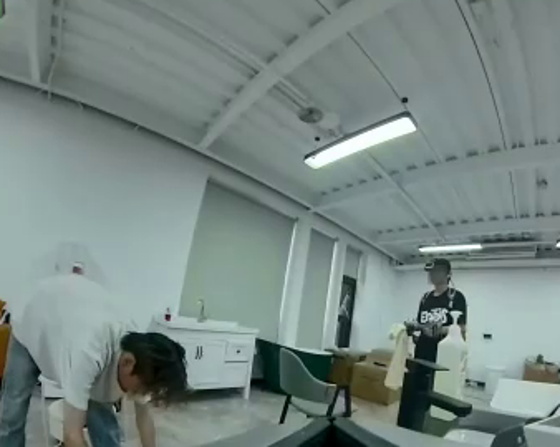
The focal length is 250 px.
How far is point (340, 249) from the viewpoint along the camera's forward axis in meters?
4.282

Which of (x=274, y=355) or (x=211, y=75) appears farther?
(x=274, y=355)

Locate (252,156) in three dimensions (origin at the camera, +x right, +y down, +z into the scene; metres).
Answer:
(-0.335, -0.812, 3.170)

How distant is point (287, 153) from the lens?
2.988 meters

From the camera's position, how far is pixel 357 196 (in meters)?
3.243

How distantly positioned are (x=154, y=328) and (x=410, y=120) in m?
2.765

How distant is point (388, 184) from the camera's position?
2.905 metres

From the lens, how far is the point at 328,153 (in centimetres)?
230.9

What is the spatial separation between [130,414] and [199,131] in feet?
9.095

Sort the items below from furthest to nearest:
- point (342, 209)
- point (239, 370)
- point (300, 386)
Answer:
1. point (342, 209)
2. point (239, 370)
3. point (300, 386)

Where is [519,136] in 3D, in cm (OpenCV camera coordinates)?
(203.7, -95.1, 167.2)

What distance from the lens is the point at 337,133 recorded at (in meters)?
2.251

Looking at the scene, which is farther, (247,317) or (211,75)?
(247,317)

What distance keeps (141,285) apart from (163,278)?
0.221 meters

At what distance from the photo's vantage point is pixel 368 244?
4.597 meters

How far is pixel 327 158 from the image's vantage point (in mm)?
2368

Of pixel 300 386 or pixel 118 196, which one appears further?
pixel 118 196

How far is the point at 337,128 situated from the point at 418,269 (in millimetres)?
3294

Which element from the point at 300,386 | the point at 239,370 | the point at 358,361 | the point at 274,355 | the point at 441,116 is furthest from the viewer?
the point at 358,361

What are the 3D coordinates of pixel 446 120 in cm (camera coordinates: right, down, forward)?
(136.4, -98.5, 190.0)

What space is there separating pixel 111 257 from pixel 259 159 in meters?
1.941

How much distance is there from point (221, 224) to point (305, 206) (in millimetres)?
1381

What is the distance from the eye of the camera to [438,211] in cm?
333.5
